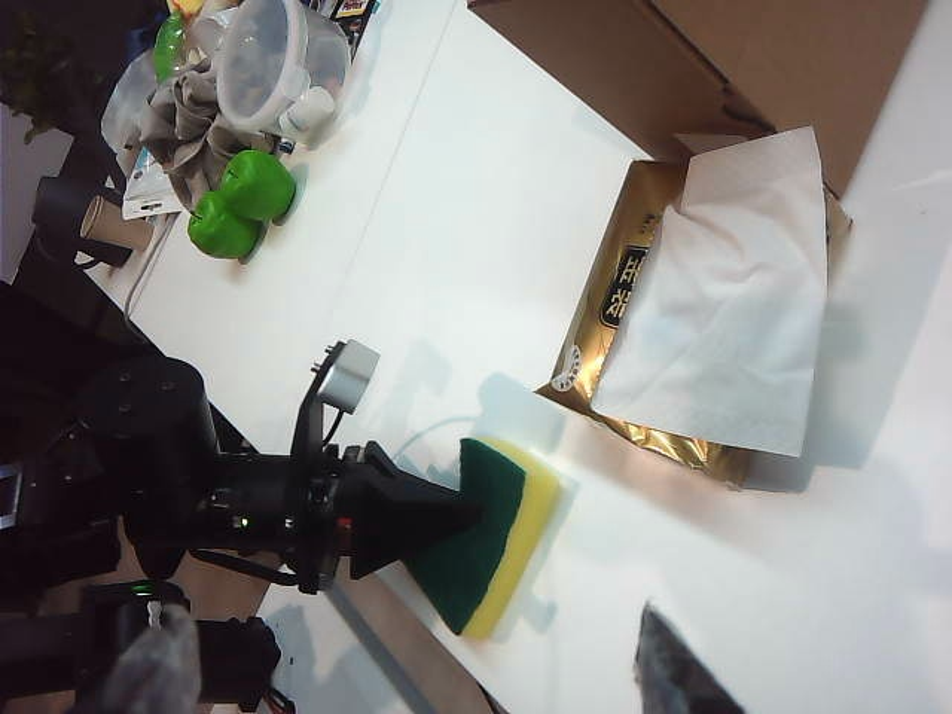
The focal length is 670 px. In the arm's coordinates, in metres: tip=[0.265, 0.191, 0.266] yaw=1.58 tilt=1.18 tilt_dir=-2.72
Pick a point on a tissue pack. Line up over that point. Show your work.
Tissue pack: at (701, 327)
Going straight down, the gripper lands at: (922, 671)
Gap right in the picture ≈ -0.037 m
Gap up in the picture ≈ 0.131 m
Picture right, in the arm's axes = (cos(yaw), sin(yaw)) = (cos(1.58), sin(1.58)) = (-0.009, 1.000)
Picture up, in the arm's axes = (-sin(yaw), cos(yaw)) = (-1.000, -0.009)
Move = gap right · picture right + gap up · picture up = -0.037 · (-0.009, 1.000) + 0.131 · (-1.000, -0.009) = (-0.131, -0.038) m
Target = tip + move = (0.265, 0.191) + (-0.131, -0.038) = (0.134, 0.153) m
Distance to move = √((-0.131)² + (-0.038)²) = 0.136 m
Lined up already (within 0.02 m)? 0.136 ≥ 0.02, so no
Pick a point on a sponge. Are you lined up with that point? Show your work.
Sponge: at (506, 537)
Going straight down, the gripper lands at: (922, 671)
Gap right in the picture ≈ -0.198 m
Gap up in the picture ≈ 0.072 m
Picture right, in the arm's axes = (cos(yaw), sin(yaw)) = (cos(1.58), sin(1.58)) = (-0.009, 1.000)
Picture up, in the arm's axes = (-sin(yaw), cos(yaw)) = (-1.000, -0.009)
Move = gap right · picture right + gap up · picture up = -0.198 · (-0.009, 1.000) + 0.072 · (-1.000, -0.009) = (-0.070, -0.199) m
Target = tip + move = (0.265, 0.191) + (-0.070, -0.199) = (0.195, -0.008) m
Distance to move = √((-0.070)² + (-0.199)²) = 0.211 m
Lined up (within 0.02 m)? 0.211 ≥ 0.02, so no
